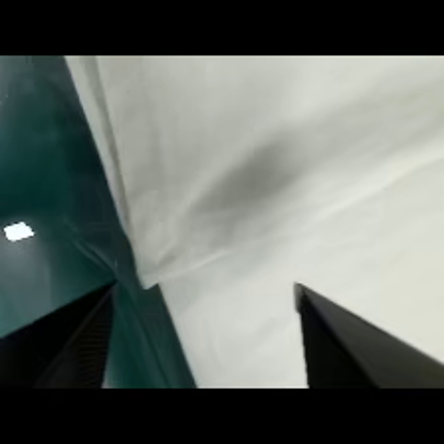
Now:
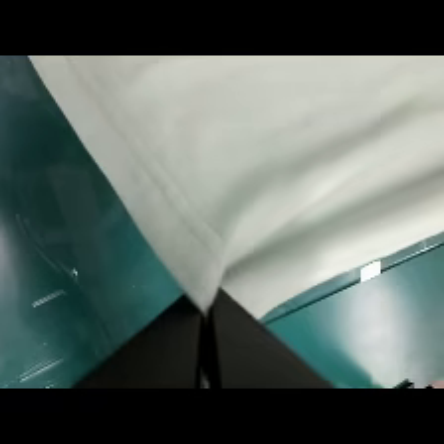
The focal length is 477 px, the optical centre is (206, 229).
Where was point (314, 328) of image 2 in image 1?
out of view
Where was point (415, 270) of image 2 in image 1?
out of view
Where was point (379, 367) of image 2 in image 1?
out of view
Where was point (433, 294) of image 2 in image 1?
out of view
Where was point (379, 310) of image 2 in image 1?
out of view
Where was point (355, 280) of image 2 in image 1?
out of view
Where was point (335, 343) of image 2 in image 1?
out of view
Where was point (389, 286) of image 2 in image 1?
out of view
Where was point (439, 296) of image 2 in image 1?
out of view
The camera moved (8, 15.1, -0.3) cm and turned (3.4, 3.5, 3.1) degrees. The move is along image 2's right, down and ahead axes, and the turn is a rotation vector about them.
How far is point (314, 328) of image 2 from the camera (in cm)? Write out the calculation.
In image 1: out of view, so can't triangulate
Depth ≈ 39.7 cm
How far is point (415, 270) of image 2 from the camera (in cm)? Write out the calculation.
In image 1: out of view, so can't triangulate
Depth ≈ 43.1 cm
